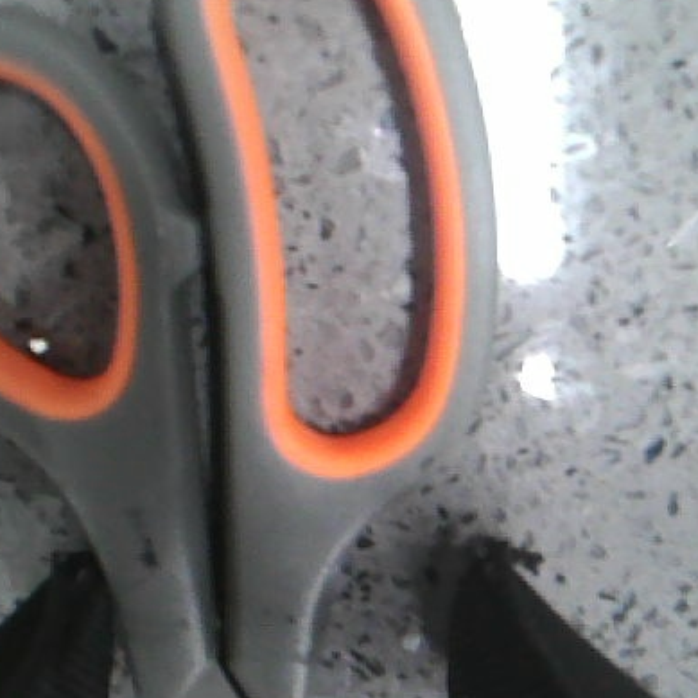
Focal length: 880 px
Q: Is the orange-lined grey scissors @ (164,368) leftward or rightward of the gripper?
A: Looks like left.
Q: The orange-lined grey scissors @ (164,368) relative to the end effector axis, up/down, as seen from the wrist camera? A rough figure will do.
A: Jog 3 cm up.
